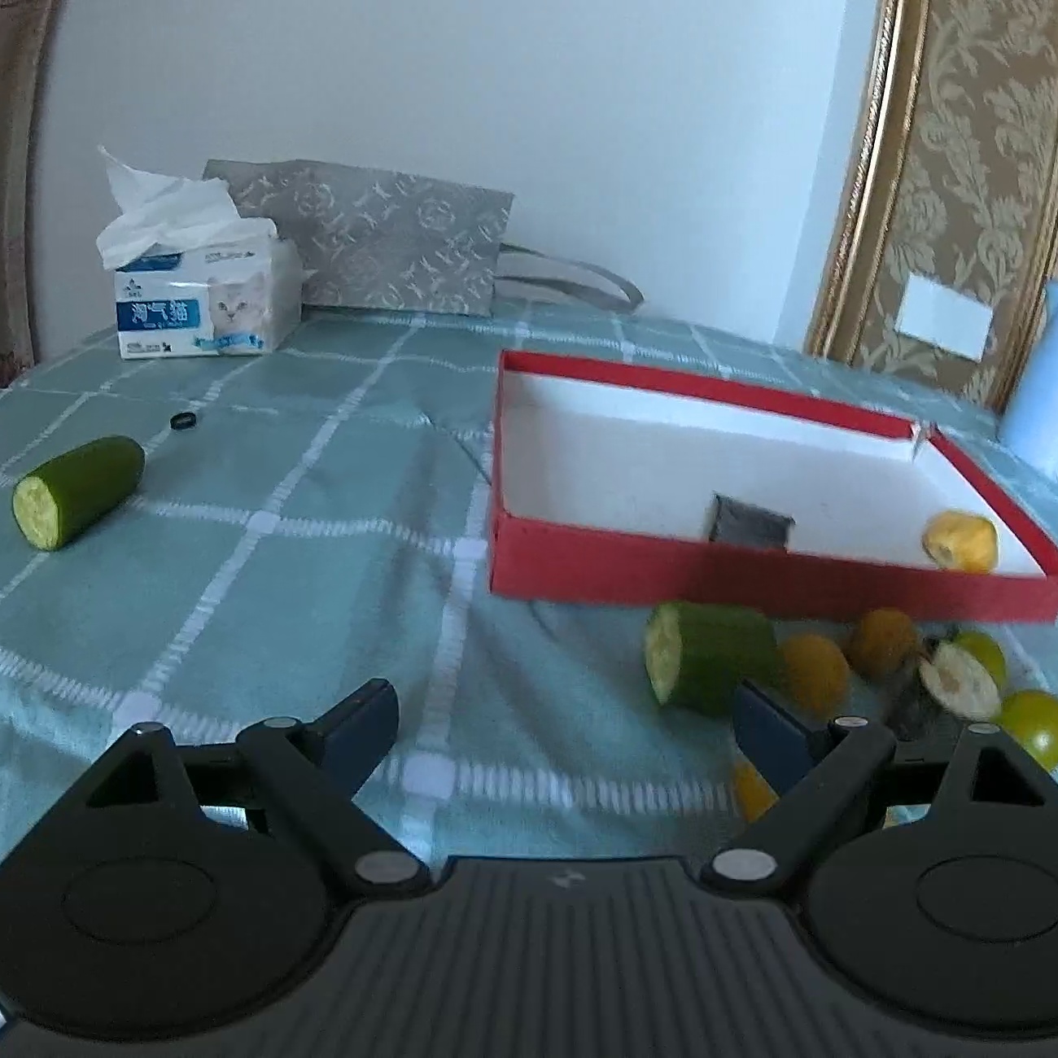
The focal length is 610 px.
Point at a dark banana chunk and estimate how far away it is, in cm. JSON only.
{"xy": [961, 681], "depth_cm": 16.7}
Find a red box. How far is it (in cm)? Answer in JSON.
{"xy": [736, 564], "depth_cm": 21.1}
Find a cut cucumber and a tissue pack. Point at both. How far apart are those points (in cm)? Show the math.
Cut cucumber: pixel (712, 664), depth ≈ 16.8 cm
Tissue pack: pixel (199, 301), depth ≈ 34.2 cm
Gap in the image plane ≈ 35.9 cm
Depth gap = 34.2 − 16.8 = 17.4 cm
Total distance = √(gap in the image plane² + depth gap²) = √(35.9² + 17.4²) = 39.9 cm
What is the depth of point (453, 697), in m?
0.17
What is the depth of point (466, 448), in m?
0.31
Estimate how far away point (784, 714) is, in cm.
11.2
